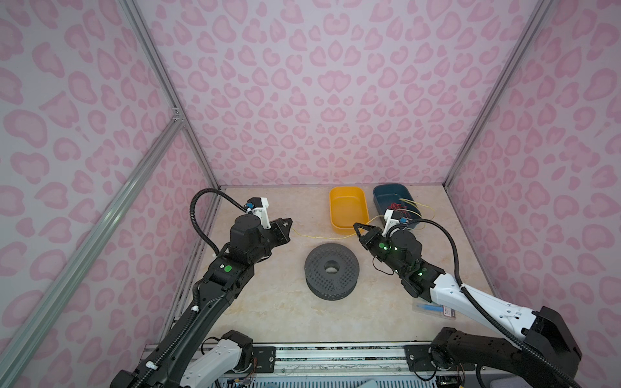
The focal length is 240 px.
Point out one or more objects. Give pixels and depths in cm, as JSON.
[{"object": "dark grey cable spool", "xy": [327, 285], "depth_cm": 83.4}, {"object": "right aluminium corner post", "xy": [540, 7], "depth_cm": 70.3}, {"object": "diagonal aluminium frame bar", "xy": [176, 121], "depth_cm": 91.4}, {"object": "aluminium corner frame post", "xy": [130, 8], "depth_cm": 68.9}, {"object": "aluminium base rail", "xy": [362, 359], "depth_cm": 76.3}]
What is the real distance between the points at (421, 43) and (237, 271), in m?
0.892
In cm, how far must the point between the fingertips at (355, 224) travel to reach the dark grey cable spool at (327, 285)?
24.3
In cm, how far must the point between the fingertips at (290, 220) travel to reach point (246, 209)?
15.8
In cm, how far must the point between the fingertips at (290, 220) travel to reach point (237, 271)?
25.8
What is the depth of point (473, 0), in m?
0.717
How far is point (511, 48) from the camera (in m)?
0.800
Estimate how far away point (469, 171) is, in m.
1.101
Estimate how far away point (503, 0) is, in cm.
71.5
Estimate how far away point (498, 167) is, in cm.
92.5
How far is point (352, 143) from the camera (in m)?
1.083
